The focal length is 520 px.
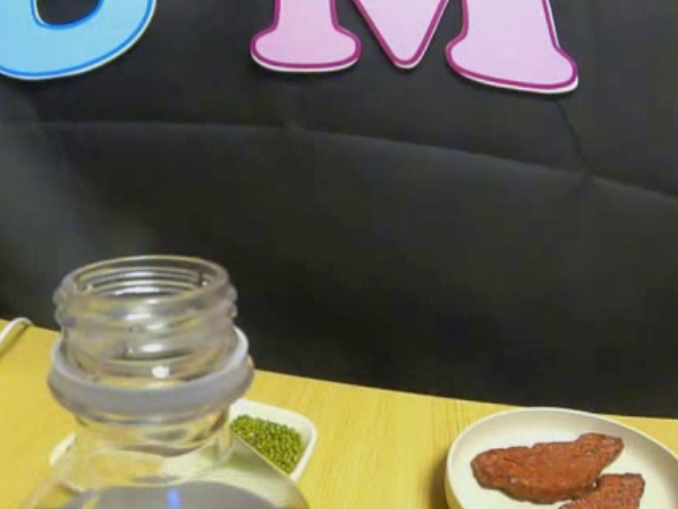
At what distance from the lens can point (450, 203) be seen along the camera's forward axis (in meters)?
0.518

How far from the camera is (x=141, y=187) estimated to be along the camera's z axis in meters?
0.542

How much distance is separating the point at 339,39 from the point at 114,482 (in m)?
0.514

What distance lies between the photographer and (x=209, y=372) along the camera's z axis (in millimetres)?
80

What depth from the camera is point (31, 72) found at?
52.5cm

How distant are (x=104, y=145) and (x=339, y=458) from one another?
45.1 centimetres

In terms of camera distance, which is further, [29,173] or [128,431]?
[29,173]

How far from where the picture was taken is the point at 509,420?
1.213 ft

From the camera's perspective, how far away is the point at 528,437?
363mm

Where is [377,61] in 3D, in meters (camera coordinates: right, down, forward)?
(0.051, -0.220, 0.498)

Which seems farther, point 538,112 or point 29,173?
point 29,173

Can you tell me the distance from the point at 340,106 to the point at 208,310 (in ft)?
1.529

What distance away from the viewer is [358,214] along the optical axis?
1.733ft

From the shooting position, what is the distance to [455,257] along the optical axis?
20.75 inches

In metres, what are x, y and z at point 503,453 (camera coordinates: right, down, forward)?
(0.126, 0.152, 0.336)

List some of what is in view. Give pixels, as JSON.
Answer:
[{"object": "white plate", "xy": [672, 508]}]

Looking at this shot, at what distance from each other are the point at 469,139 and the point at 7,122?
54.0 centimetres

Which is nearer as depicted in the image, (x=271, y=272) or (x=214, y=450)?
(x=214, y=450)
